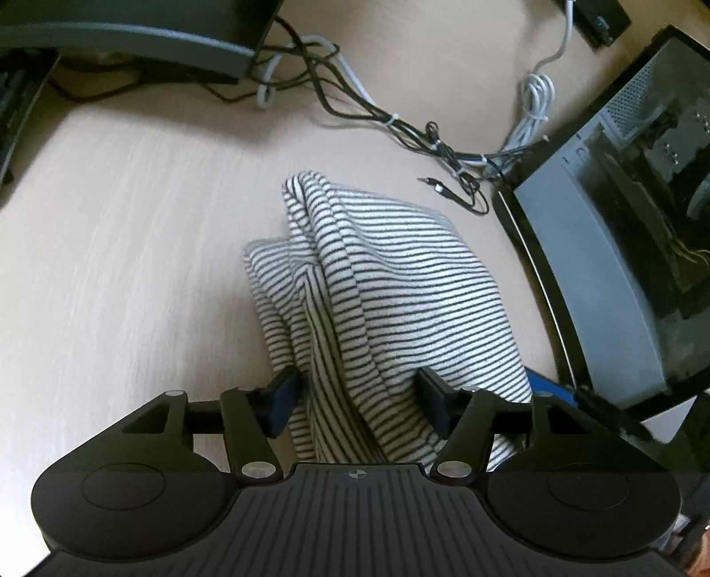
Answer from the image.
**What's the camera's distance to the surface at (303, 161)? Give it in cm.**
26.0 centimetres

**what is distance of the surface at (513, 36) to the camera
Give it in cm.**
26.8 centimetres

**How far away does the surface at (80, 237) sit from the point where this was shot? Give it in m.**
0.135 metres

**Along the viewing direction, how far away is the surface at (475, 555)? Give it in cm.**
3.9 centimetres

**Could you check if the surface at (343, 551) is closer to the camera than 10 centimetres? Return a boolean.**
true

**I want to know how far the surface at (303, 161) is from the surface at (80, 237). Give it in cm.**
18.2 centimetres

